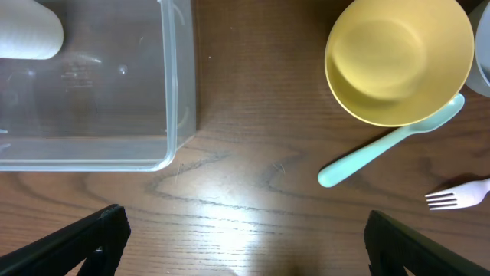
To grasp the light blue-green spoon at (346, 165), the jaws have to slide right.
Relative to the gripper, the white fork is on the right.
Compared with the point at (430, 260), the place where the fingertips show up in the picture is higher.
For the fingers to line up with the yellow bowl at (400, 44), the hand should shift 157 millimeters right.
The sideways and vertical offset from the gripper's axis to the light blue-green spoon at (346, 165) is 111 millimeters right and 69 millimeters down.
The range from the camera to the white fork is 256 millimeters.
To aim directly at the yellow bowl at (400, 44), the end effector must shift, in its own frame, up.
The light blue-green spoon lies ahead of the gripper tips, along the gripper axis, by 161 millimeters.
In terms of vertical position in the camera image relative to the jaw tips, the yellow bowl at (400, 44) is further up.
